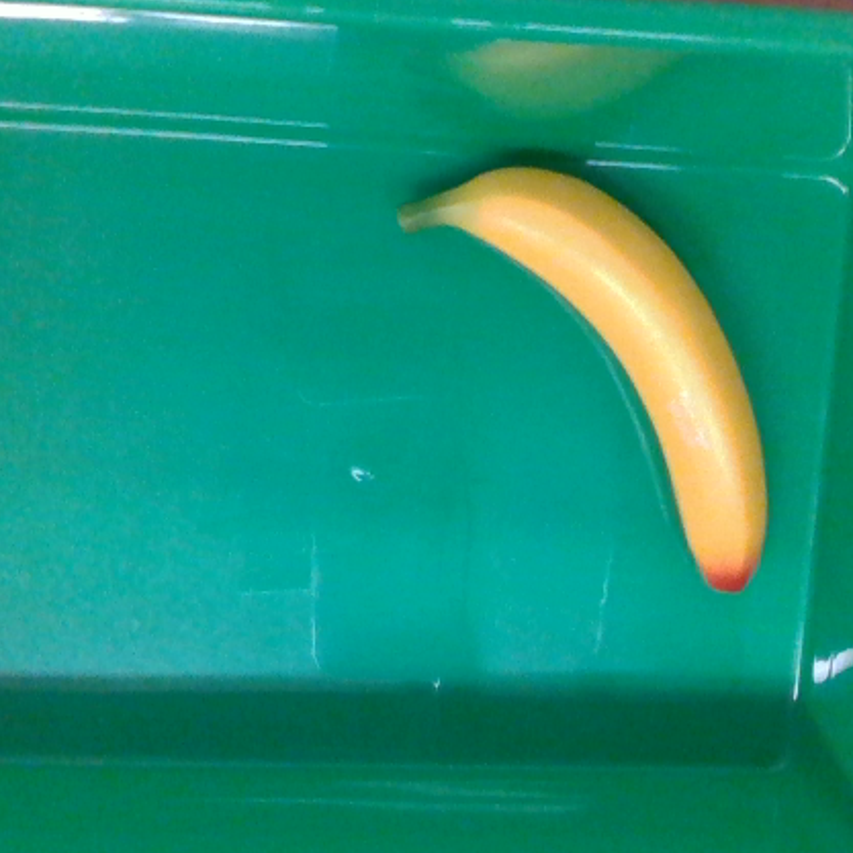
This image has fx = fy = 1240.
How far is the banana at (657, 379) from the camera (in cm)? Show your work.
Actual size ≈ 15.3 cm
Edge pixels: (481, 174), (766, 506)
Apparent size = √((766 − 481)² + (506 − 174)²) = 438 px
Distance = focal length × actual size / apparent size = 1240 × 15.3 / 438 = 43.3 cm
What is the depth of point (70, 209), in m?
0.435
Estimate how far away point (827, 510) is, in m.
0.472
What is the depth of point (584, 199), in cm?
42.0
